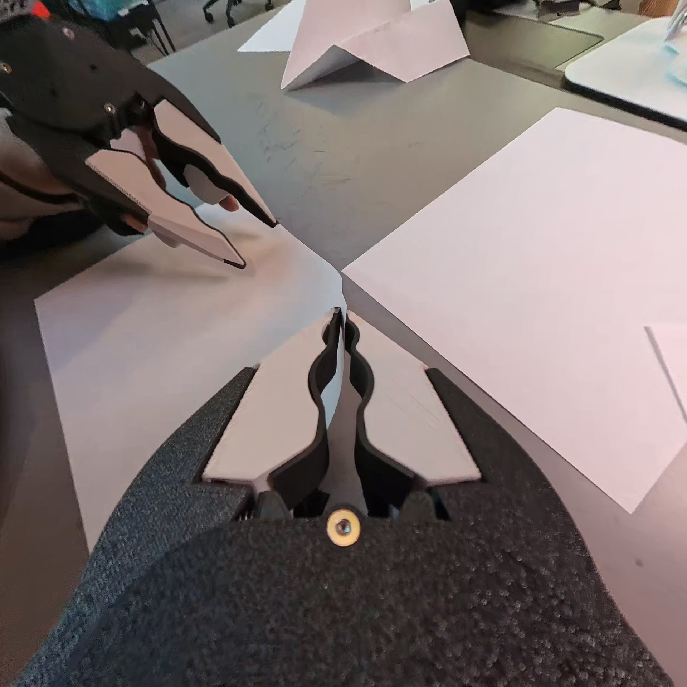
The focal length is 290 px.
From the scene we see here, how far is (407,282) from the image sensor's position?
8.48 inches

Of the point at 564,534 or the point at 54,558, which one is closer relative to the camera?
the point at 564,534

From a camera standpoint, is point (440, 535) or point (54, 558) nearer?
point (440, 535)

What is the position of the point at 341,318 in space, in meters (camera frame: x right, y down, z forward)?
(-0.001, -0.013, 0.147)

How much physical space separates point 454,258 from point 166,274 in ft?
0.804

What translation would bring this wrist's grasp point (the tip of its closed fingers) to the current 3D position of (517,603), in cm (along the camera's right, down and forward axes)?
(2.6, 5.3, -10.9)

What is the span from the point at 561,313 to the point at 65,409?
1.139ft

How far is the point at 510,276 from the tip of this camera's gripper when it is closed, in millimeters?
134

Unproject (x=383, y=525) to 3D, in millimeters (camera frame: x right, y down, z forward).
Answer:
(7, 33, 52)

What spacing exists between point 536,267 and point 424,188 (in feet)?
0.395

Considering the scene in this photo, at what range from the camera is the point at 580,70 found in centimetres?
30.0

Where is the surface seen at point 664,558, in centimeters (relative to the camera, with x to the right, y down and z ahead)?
(14.2, 9.6, 12.8)

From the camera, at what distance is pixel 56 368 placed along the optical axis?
0.736 feet

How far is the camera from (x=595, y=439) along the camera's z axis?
152mm

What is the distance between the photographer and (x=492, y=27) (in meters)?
0.380

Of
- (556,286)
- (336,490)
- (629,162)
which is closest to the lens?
(336,490)

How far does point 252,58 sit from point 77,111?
1.372 ft

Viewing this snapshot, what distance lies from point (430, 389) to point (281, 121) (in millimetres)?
399

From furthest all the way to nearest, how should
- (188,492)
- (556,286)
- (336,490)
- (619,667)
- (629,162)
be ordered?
1. (629,162)
2. (556,286)
3. (336,490)
4. (188,492)
5. (619,667)

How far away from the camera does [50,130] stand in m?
0.161

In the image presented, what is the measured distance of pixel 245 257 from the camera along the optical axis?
0.252 meters

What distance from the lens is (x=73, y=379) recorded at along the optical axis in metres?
0.217

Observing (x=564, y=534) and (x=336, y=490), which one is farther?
(x=336, y=490)

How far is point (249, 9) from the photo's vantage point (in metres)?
2.672

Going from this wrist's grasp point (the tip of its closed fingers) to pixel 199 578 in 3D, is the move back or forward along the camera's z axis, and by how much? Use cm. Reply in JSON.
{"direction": "back", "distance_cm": 10.7}

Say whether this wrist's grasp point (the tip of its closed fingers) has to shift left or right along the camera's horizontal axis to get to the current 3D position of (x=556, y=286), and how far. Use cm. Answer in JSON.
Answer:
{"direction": "right", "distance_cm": 14.5}
